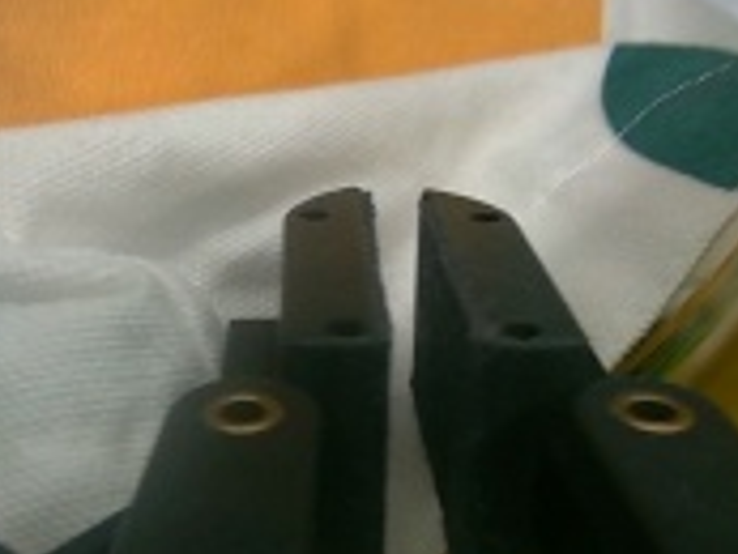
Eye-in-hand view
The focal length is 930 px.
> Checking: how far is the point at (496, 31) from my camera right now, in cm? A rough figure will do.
Around 15cm
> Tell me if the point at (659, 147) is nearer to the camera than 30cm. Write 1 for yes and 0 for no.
1
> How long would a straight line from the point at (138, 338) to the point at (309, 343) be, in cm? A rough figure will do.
Around 2cm
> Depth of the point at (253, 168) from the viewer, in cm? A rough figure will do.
Around 11cm
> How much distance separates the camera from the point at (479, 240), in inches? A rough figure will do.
Around 4in
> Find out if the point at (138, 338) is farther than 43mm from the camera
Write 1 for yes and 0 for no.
1
